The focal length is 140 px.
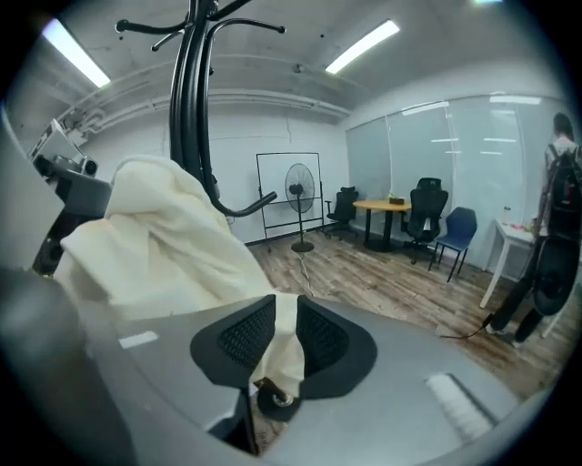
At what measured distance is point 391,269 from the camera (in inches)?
57.55

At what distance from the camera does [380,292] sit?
1.161m

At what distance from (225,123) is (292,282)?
285.5cm

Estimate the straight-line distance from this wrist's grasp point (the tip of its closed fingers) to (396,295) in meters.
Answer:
1.553

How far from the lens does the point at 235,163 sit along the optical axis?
2.265 m

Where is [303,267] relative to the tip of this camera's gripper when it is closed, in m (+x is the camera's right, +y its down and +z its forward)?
(0.196, 0.464, 1.716)

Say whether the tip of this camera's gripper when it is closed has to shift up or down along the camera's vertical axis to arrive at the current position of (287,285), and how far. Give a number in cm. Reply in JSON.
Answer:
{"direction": "down", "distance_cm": 58.3}

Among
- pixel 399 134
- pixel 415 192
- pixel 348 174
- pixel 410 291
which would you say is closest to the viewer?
pixel 410 291

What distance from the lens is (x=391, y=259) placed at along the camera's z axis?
1.666m

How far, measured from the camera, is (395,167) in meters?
1.959

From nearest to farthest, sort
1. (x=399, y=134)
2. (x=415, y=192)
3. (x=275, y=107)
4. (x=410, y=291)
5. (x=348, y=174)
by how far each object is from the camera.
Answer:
1. (x=410, y=291)
2. (x=415, y=192)
3. (x=399, y=134)
4. (x=275, y=107)
5. (x=348, y=174)

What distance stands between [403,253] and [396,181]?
4.122ft

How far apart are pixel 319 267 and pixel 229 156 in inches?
93.88

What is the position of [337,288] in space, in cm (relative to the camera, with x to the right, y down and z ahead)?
(51.0, 63.1, 133.5)

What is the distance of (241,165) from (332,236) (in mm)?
2269

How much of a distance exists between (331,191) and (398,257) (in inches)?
79.68

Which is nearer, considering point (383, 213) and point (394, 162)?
point (394, 162)

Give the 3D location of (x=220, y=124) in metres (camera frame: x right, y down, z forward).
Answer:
(-1.244, -1.897, 1.978)

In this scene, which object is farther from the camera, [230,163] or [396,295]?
[230,163]

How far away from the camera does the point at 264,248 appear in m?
2.537

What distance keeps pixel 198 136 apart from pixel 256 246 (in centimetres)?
266.5

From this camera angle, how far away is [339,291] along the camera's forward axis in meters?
1.292

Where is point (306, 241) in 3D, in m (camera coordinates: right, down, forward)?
(0.327, 0.247, 2.675)

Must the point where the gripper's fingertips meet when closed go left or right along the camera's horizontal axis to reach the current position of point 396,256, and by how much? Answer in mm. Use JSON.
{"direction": "right", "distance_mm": 1603}

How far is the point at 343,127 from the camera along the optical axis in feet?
8.876

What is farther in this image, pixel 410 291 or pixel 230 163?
pixel 230 163

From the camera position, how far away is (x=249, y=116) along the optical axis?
7.017ft
